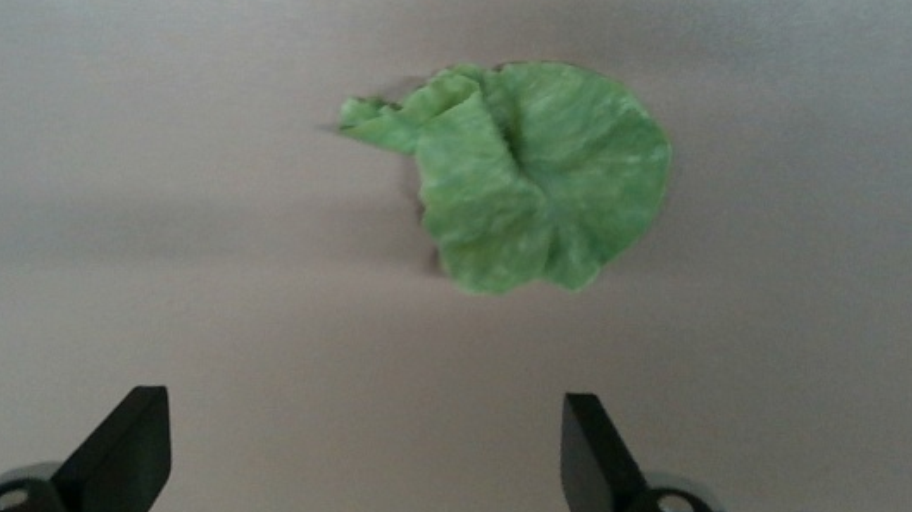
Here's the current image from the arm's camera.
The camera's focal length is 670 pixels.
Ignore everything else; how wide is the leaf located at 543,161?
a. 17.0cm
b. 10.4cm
b
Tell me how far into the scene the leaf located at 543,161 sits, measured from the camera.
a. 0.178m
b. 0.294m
b
